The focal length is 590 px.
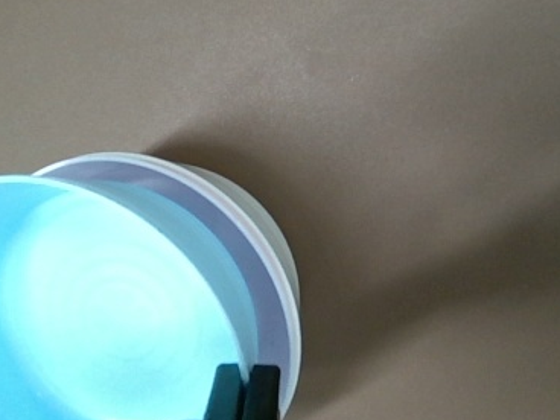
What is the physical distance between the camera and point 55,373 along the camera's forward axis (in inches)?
8.37

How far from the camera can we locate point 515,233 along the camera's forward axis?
21.0cm

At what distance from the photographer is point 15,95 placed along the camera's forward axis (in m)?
0.25

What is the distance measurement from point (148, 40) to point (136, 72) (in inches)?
0.55

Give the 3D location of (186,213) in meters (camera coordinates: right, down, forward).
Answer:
(-0.028, 0.001, 0.176)

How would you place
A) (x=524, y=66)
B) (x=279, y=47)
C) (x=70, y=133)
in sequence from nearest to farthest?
1. (x=524, y=66)
2. (x=279, y=47)
3. (x=70, y=133)

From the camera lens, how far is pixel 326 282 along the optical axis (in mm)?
234

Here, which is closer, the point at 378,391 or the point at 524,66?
the point at 524,66

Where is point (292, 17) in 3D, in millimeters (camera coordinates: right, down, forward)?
(5, -71, 215)

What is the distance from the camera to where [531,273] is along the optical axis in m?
0.21

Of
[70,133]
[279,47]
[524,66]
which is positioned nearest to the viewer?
[524,66]

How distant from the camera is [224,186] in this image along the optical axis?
0.23m

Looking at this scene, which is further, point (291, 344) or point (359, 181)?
point (359, 181)

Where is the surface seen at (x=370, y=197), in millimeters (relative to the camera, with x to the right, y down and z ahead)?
(34, -5, 221)

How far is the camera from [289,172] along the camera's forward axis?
0.23m

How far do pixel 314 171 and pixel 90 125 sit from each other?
97mm

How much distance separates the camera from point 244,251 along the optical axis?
0.618 feet

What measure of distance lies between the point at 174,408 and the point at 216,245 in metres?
0.07

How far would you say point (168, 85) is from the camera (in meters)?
0.23

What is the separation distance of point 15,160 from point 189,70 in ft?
0.30

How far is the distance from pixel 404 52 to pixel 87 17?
128 mm

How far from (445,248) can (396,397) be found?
0.212ft
